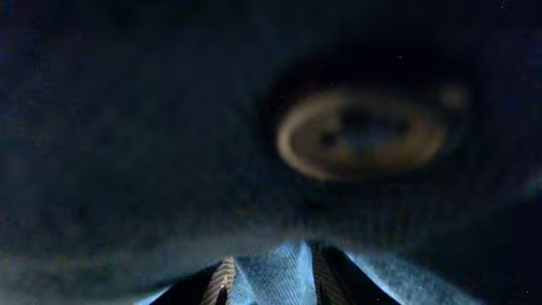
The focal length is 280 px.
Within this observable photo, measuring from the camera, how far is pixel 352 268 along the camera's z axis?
0.223 feet
